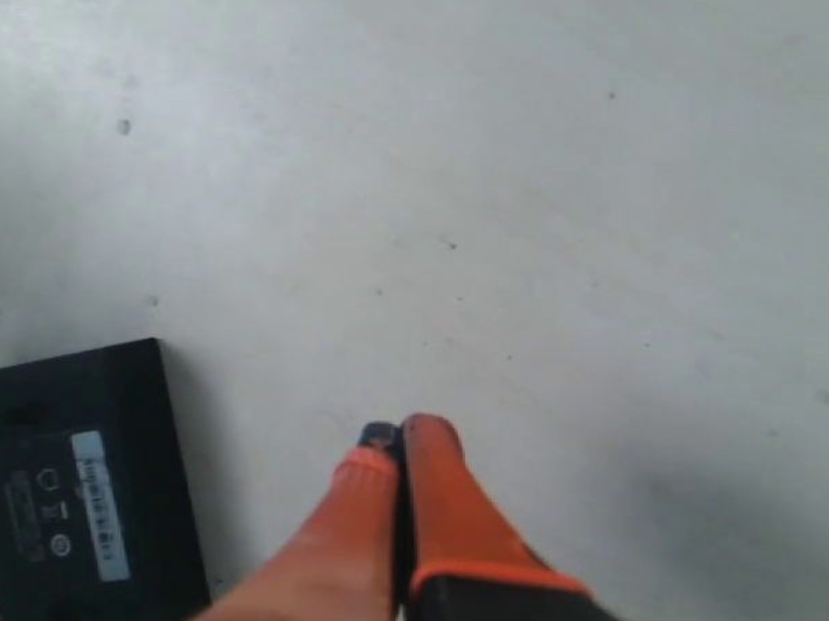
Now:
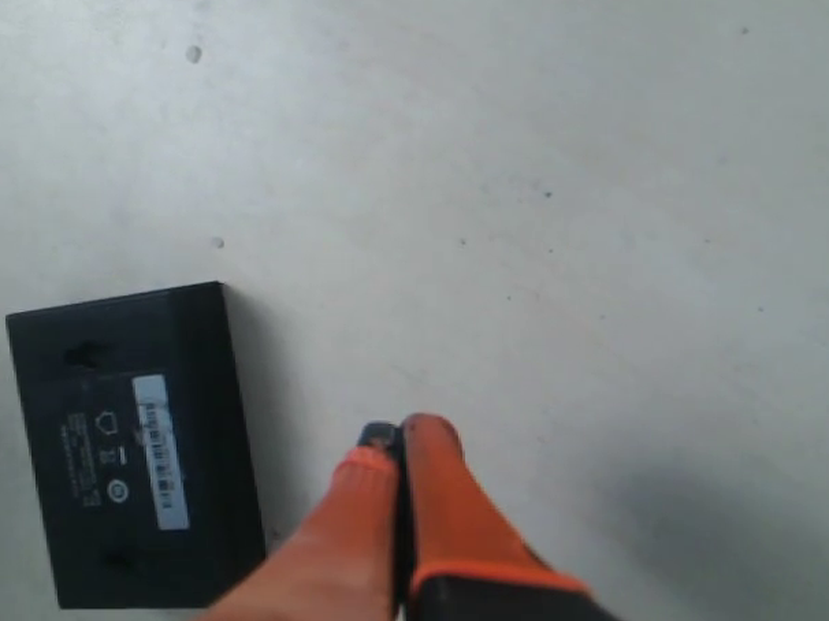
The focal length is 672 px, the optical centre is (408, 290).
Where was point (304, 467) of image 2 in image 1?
[242, 511]
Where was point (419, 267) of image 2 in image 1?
[340, 317]
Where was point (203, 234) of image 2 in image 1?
[138, 294]
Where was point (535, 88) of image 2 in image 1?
[435, 151]
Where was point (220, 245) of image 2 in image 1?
[155, 303]
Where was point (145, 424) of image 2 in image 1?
[84, 479]
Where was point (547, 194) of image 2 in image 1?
[453, 246]
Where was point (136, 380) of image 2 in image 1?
[74, 437]
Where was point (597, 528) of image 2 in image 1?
hidden
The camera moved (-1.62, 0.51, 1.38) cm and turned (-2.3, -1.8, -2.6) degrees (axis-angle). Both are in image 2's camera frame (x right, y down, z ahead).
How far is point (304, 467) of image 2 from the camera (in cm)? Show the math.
Match in image 1: (242, 511)
Lens distortion: small
Without the rotation = (242, 511) rotated by (2.3, 1.8, 2.6) degrees = (257, 473)
Shift in x = 257 - 304 = -47 px
Pixels from centre = 257 - 408 = -151 px
Depth = (focal length · move right - pixels from centre · move ahead) / shift = (672 · (-1.62) - (-151) · 1.38) / (-47) = (-1088.64 - (-208.38)) / (-47) = -880.26 / (-47) = 18.7 cm
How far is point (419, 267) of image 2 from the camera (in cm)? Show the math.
Match in image 1: (340, 317)
Lens distortion: small
Without the rotation = (340, 317) rotated by (2.3, 1.8, 2.6) degrees = (361, 287)
Shift in x = 361 - 419 = -58 px
Pixels from centre = 361 - 408 = -47 px
Depth = (focal length · move right - pixels from centre · move ahead) / shift = (672 · (-1.62) - (-47) · 1.38) / (-58) = (-1088.64 - (-64.86)) / (-58) = -1023.78 / (-58) = 17.7 cm
